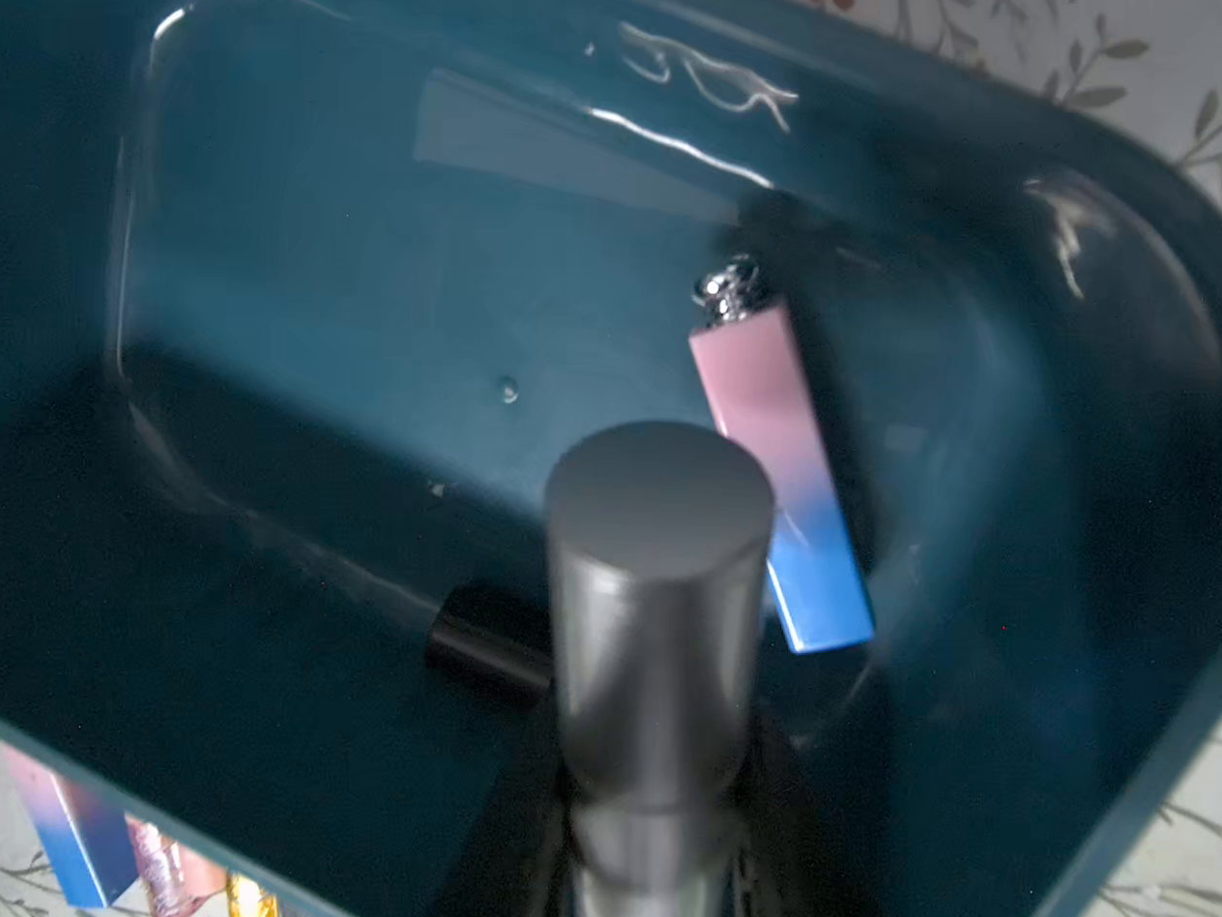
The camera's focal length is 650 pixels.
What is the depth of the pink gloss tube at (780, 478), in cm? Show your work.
Actual size: about 7.6 cm
Edge pixels: (723, 268), (827, 649)
Size in the image = sqrt((827 - 723)^2 + (649 - 268)^2) = 395 px
Distance from the camera = focal length * actual size / size in the image = 650 * 7.6 / 395 = 12.5 cm
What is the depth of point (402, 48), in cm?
14.3
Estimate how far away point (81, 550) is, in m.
0.158
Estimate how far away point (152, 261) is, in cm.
16.8
